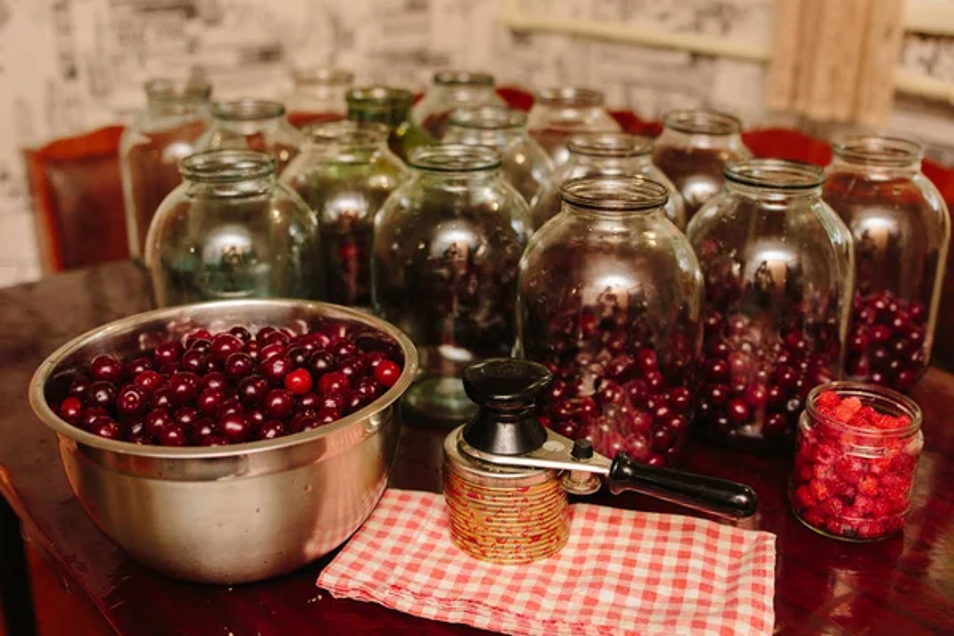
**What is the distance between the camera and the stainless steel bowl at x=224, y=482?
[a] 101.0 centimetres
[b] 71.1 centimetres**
a

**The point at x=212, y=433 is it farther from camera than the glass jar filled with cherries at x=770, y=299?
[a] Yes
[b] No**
b

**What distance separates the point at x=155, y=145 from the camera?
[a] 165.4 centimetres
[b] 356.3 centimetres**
a

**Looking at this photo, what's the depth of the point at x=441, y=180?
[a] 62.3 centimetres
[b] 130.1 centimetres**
b

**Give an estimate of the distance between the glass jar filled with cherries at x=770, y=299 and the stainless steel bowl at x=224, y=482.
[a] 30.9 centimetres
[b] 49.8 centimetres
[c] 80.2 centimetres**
b

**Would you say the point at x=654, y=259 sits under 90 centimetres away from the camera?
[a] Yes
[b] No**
b

